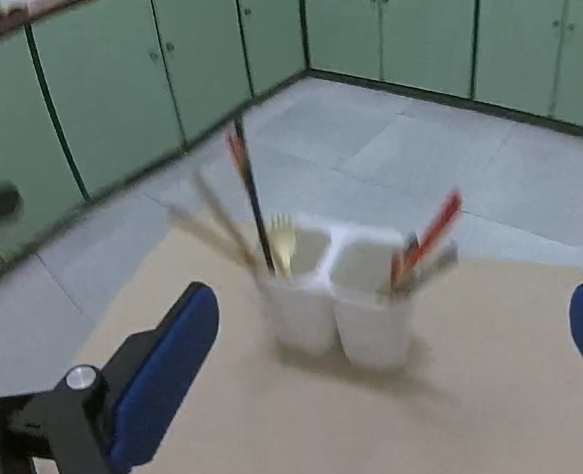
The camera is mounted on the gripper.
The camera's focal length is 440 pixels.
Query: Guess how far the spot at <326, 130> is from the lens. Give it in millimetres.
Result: 1827 mm
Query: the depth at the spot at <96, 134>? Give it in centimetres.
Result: 149.8 cm
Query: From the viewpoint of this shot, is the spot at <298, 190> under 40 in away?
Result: nope
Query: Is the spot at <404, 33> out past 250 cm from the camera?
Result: nope
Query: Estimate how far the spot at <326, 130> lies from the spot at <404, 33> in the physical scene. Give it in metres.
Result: 0.569 m
